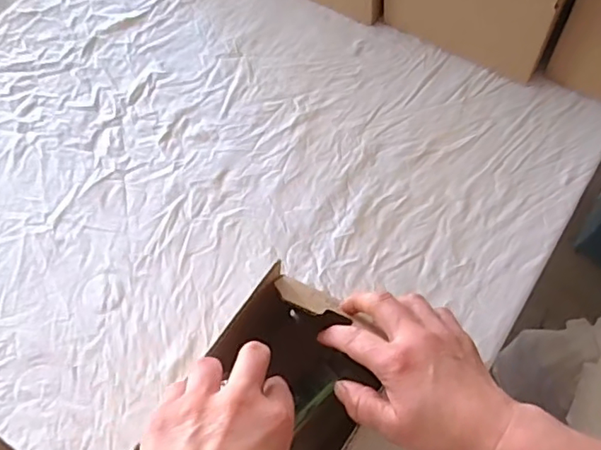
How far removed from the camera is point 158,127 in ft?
2.558

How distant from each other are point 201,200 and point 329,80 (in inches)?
9.57

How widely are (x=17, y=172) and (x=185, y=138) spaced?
0.689 ft

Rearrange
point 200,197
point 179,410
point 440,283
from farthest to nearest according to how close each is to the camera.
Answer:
point 200,197 → point 440,283 → point 179,410

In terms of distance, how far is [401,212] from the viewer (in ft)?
2.289

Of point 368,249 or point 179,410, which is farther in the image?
point 368,249

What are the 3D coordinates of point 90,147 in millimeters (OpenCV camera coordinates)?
(-268, -103, 778)

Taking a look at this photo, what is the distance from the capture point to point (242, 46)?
2.689 ft

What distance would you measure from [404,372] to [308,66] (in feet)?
1.757

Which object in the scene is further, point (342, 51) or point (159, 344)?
point (342, 51)

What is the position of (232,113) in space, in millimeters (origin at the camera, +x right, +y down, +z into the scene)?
(-89, -152, 778)

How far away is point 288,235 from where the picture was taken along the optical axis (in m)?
0.701

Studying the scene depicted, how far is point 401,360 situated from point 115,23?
0.701m

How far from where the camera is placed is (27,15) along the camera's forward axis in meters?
0.868

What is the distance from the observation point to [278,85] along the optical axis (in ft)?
2.584

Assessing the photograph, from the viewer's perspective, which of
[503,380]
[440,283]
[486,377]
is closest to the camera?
[486,377]

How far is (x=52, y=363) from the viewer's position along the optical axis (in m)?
0.674

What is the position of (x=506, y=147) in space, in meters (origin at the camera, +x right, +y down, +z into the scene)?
(0.278, -0.104, 0.724)

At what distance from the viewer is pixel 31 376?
0.671m

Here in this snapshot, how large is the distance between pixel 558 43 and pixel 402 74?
0.708 feet

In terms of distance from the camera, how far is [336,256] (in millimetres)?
685

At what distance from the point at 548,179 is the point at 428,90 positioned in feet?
0.676

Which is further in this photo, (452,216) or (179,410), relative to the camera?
(452,216)
